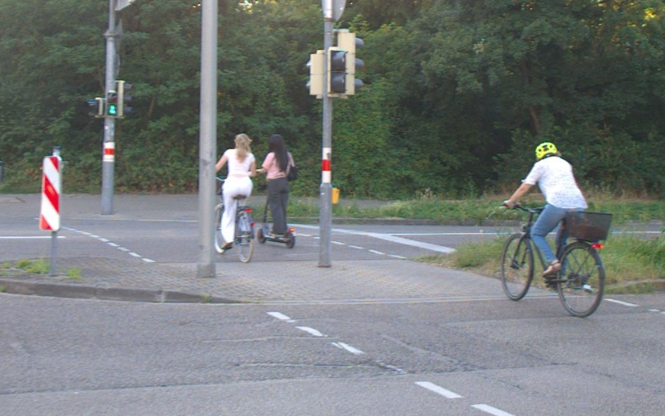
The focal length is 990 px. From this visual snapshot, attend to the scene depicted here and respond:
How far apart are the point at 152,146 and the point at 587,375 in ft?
82.1

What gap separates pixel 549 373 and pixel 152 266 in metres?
6.44

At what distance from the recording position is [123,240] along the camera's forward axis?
53.1 feet

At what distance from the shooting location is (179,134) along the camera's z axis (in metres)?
31.5

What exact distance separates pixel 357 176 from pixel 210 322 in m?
22.2

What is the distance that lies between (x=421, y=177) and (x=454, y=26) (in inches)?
213

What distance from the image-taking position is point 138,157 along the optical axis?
102ft

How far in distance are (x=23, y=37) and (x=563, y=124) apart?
18586mm

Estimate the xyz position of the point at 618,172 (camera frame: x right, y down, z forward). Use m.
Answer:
(9.56, -1.14, 33.64)

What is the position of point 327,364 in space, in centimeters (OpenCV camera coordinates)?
(-4, 110, 743)

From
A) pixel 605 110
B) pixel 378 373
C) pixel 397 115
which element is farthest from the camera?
pixel 397 115

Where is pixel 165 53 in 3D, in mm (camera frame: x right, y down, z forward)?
(-5401, -4727, 31543)

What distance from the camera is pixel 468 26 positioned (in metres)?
30.5

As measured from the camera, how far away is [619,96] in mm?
32578

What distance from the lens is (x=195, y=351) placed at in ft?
25.2

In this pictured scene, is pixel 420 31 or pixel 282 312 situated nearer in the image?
pixel 282 312

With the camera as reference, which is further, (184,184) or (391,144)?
(391,144)

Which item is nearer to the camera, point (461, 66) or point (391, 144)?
point (461, 66)

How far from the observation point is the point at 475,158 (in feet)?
116

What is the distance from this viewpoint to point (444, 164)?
3605 centimetres

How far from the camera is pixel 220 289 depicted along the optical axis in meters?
10.5

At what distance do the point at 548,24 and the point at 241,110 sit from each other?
9854 mm

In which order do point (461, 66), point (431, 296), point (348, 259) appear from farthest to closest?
point (461, 66), point (348, 259), point (431, 296)
